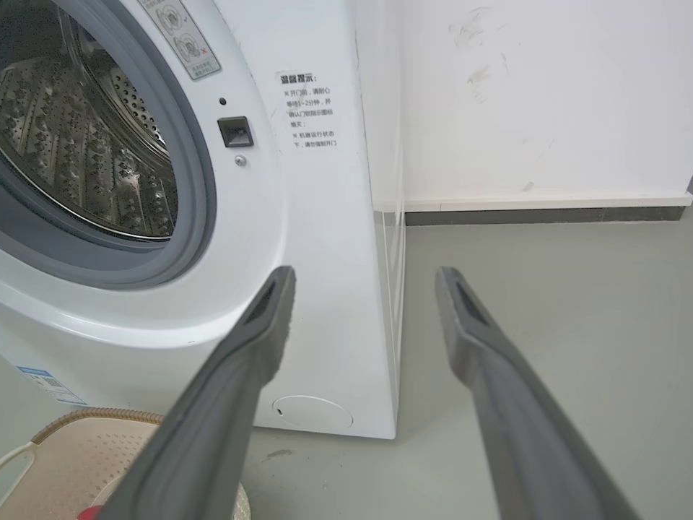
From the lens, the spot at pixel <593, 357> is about 0.602 m away.
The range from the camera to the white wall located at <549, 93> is 0.717 m.
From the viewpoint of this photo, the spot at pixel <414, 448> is 0.537 m away.
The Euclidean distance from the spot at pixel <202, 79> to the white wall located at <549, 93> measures 0.736 m.
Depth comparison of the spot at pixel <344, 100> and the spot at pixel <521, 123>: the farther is the spot at pixel <521, 123>.
